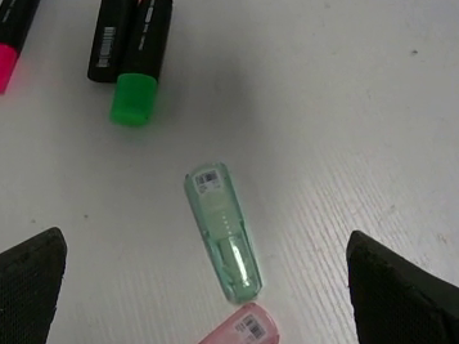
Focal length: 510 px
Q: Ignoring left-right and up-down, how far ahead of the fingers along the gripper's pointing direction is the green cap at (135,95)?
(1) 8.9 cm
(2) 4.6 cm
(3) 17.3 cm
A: (3) 17.3 cm
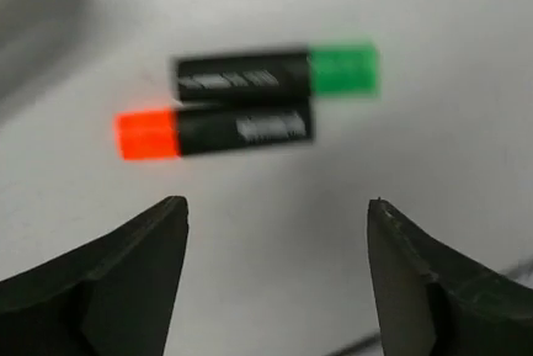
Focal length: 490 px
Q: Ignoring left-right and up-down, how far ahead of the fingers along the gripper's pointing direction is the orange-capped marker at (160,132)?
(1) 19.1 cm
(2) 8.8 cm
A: (2) 8.8 cm
